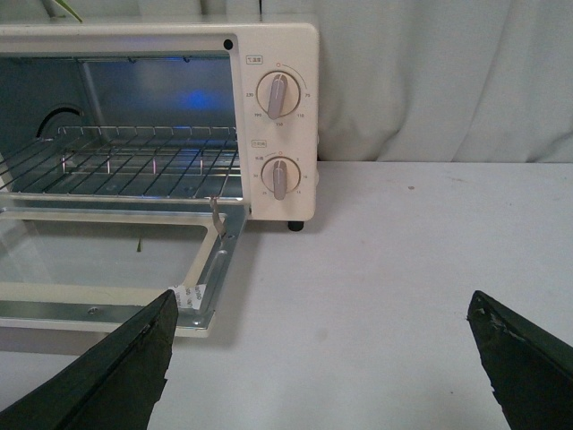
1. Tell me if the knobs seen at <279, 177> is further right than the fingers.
Nope.
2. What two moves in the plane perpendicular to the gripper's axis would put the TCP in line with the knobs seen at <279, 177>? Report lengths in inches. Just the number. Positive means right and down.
[-0.6, 2.2]
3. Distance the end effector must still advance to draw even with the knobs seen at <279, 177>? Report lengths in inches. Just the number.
8.5
